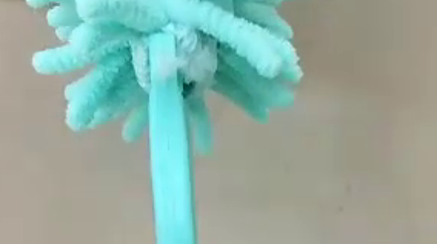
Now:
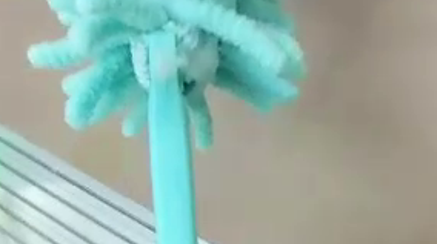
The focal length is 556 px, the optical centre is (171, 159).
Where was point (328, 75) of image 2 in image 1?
[141, 230]
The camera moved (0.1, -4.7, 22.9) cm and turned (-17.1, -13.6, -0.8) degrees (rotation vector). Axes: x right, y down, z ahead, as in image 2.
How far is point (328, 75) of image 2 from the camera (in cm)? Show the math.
Same point in image 1: (141, 230)
Lens distortion: too large to triangulate
Depth by eye ≈ 40.7 cm
